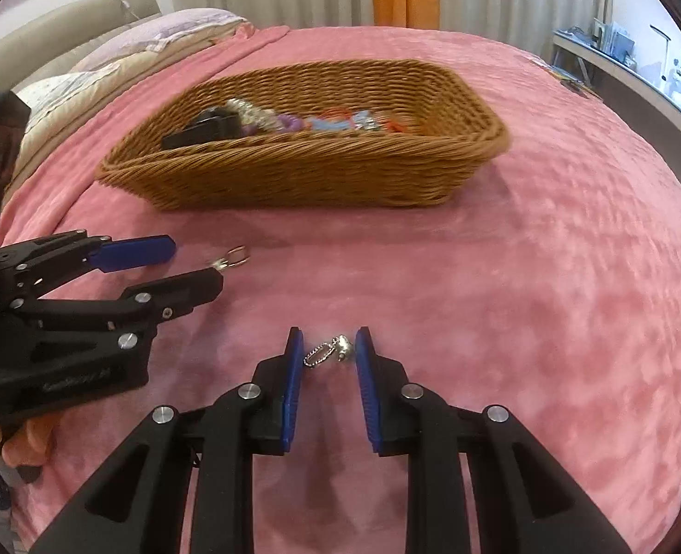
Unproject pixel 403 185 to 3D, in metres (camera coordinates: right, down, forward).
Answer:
(0.035, -0.051, 0.152)

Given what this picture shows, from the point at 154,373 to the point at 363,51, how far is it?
2.192 ft

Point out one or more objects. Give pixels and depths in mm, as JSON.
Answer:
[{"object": "bell charm", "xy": [330, 351], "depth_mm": 124}]

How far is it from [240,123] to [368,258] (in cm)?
12.1

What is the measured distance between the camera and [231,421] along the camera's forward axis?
0.064m

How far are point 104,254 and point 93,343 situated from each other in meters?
0.091

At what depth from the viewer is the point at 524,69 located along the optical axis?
47.0cm

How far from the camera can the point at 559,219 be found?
0.532 ft

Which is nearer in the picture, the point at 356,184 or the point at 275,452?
the point at 275,452

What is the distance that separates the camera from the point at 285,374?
0.089m

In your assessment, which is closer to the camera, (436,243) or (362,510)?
(362,510)

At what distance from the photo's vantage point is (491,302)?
132mm

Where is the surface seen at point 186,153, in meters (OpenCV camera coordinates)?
(-0.085, -0.068, 0.131)

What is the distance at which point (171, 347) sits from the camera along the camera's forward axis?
12.8 centimetres

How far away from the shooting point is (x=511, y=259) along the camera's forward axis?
0.479 ft

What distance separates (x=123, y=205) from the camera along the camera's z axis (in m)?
0.208

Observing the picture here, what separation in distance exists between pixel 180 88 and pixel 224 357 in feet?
1.843

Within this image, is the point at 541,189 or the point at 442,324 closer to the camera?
the point at 442,324
